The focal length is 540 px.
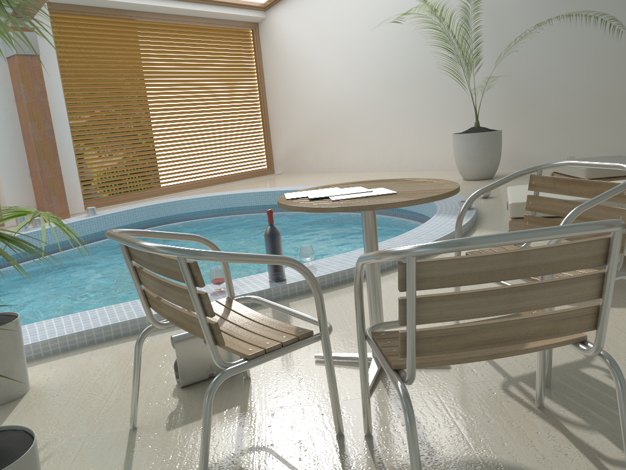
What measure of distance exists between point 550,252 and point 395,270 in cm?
231

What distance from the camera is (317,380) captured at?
2154mm

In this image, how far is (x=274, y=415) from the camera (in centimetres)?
193

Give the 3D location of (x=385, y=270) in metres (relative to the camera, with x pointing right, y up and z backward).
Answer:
(0.48, -0.24, -3.57)

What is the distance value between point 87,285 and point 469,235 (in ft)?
11.1

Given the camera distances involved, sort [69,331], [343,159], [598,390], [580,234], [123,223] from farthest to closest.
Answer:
[343,159] → [123,223] → [69,331] → [598,390] → [580,234]

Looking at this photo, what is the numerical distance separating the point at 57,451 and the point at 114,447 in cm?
20

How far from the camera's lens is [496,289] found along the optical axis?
1267mm

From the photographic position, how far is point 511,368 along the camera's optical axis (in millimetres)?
2100

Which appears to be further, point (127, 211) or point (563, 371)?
point (127, 211)

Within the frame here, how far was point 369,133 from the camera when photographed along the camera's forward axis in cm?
965

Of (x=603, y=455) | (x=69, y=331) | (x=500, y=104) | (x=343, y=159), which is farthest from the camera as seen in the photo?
(x=343, y=159)

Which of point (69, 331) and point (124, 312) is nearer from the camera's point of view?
point (69, 331)

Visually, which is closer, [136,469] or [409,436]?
[409,436]

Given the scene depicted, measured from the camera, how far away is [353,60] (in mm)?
9535

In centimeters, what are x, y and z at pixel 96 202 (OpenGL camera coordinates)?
(-336, 51, -843)

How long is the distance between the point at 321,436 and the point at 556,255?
37.8 inches

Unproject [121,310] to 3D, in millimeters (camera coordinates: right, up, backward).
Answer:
(-1062, -420, -3014)

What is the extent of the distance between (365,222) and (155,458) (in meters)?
1.11

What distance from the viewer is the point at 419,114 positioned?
894cm

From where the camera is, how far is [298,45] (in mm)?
10249

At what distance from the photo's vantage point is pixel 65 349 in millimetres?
2718

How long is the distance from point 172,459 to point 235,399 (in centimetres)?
39
